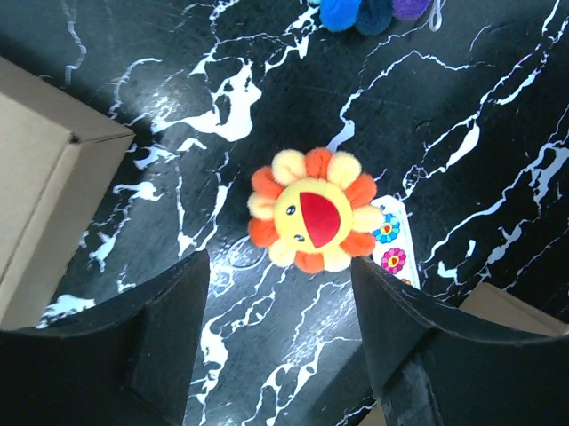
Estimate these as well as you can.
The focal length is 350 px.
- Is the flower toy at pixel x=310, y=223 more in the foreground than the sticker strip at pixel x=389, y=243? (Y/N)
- Y.
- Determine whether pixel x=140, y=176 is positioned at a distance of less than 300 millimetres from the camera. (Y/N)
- Y.
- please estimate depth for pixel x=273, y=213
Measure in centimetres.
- 17.6 centimetres.
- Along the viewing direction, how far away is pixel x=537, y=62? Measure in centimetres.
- 18.6 centimetres.
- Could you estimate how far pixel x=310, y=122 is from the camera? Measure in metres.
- 0.180 metres.
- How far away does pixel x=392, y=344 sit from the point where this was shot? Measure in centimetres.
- 9.5 centimetres.
